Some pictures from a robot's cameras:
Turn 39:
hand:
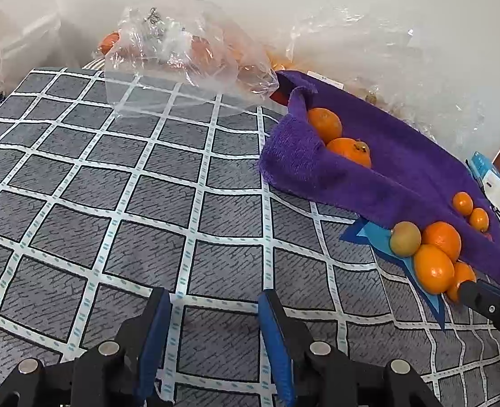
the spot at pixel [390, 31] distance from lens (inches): 12.8
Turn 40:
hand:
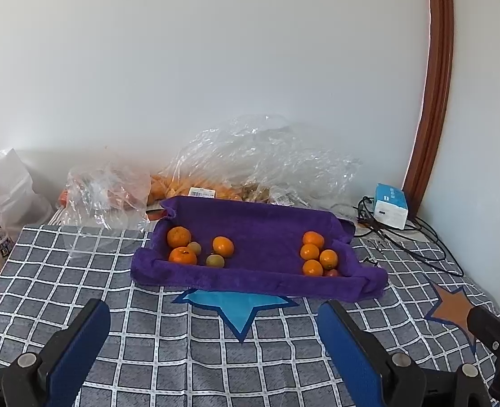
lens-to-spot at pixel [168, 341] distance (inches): 11.4
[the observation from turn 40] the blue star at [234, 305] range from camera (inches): 14.3
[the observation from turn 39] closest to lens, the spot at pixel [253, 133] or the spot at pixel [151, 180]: spot at pixel [151, 180]
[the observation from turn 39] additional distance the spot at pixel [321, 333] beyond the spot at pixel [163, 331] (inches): 1.6
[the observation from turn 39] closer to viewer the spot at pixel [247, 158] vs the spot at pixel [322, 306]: spot at pixel [322, 306]
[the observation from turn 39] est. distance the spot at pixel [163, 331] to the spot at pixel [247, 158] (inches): 5.8
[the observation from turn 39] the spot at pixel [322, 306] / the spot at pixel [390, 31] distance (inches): 16.3
